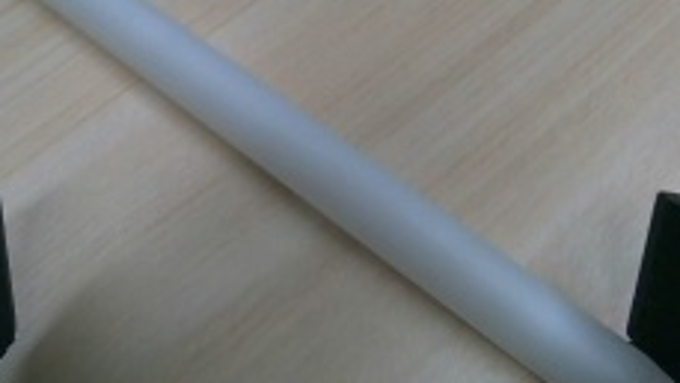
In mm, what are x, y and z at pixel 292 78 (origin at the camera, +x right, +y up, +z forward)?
(-9, 21, 121)

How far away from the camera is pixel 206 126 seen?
11.5 cm

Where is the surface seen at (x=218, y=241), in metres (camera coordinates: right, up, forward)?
(-0.021, -0.008, 0.107)

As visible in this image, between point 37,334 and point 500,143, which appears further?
point 500,143

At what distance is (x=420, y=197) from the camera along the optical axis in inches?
4.25

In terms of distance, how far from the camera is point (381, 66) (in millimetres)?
124

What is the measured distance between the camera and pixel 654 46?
13.2 cm

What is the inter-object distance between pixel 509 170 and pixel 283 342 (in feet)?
0.164

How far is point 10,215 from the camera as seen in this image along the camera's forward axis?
10.5cm

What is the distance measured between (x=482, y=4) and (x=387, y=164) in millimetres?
42

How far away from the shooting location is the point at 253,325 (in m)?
0.102

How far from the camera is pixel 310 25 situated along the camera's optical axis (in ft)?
0.414

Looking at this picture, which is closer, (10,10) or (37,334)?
(37,334)

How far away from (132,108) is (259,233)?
34 millimetres

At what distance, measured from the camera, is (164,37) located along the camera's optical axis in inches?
4.44

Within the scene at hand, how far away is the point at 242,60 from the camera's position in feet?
0.399

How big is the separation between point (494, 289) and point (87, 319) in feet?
0.209

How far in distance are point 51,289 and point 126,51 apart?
45mm

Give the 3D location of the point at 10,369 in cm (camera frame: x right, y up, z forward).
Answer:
(-5.1, -2.8, 9.5)
